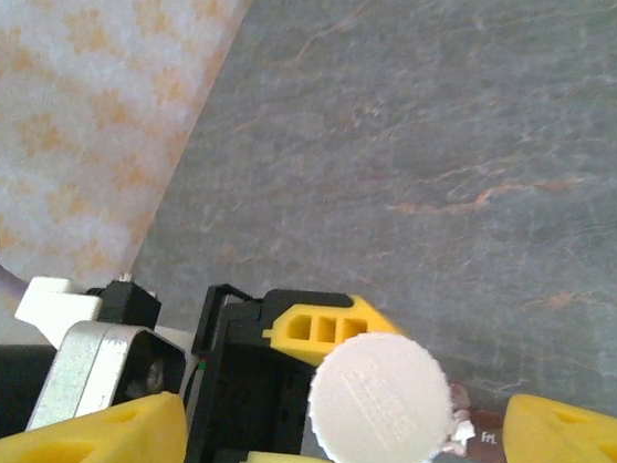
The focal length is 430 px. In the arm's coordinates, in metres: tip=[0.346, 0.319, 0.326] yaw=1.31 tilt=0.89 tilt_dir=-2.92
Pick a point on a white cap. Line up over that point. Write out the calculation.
White cap: at (379, 391)
Spot straight below the gripper: (404, 408)
Offset right in the image ≈ -0.007 m
Offset up in the image ≈ 0.004 m
Image right, in the arm's axes = (cos(yaw), sin(yaw)) = (cos(1.31), sin(1.31)) = (0.258, 0.966)
Image up, in the arm's axes = (-sin(yaw), cos(yaw)) = (-0.966, 0.258)
Move = offset right * image right + offset up * image up = -0.007 * (0.258, 0.966) + 0.004 * (-0.966, 0.258) = (-0.006, -0.006) m
Target = tip + move = (0.346, 0.319) + (-0.006, -0.006) = (0.340, 0.313) m
Distance to move = sqrt((-0.006)^2 + (-0.006)^2) = 0.008 m
Already lined up (within 0.02 m)? 0.008 < 0.02, so yes
